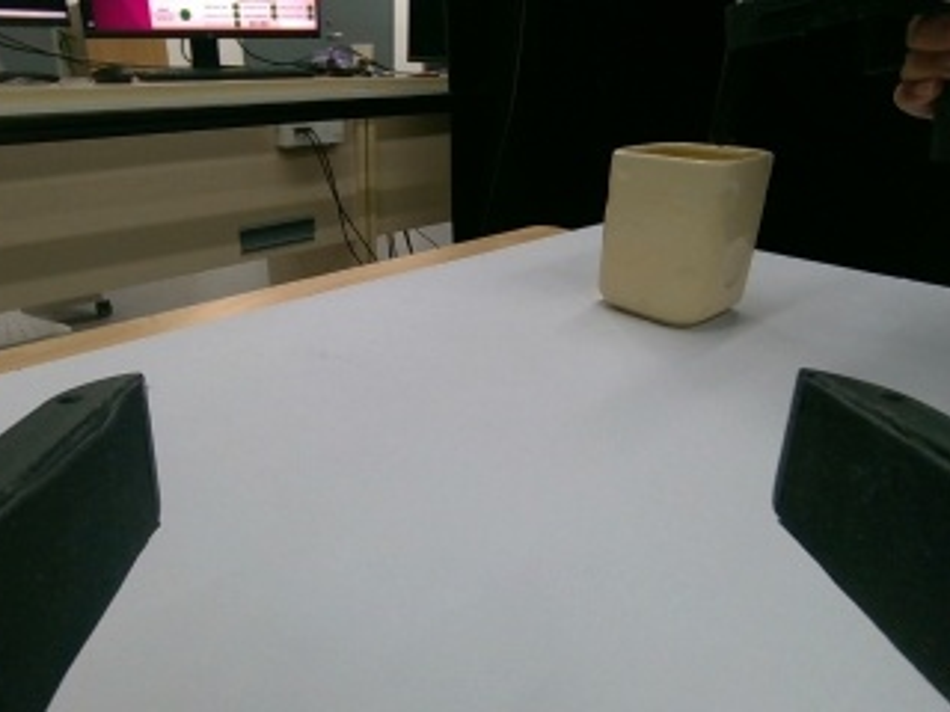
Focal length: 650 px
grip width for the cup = 0.10 meters
